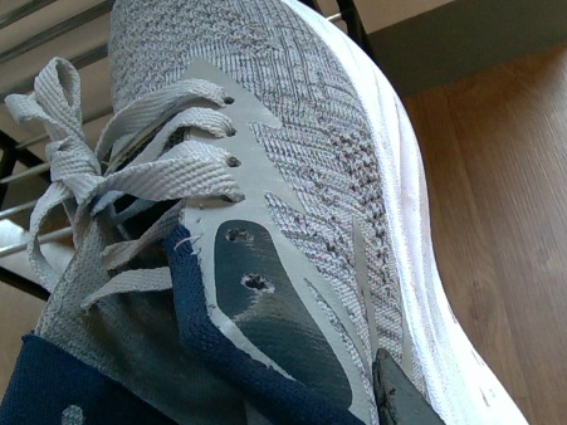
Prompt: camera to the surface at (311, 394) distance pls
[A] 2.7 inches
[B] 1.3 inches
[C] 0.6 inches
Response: A

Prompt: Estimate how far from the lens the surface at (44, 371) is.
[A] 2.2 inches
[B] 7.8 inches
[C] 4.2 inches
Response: C

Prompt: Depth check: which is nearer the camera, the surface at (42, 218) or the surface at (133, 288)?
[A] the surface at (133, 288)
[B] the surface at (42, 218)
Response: A

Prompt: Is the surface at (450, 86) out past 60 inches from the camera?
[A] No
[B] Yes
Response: A

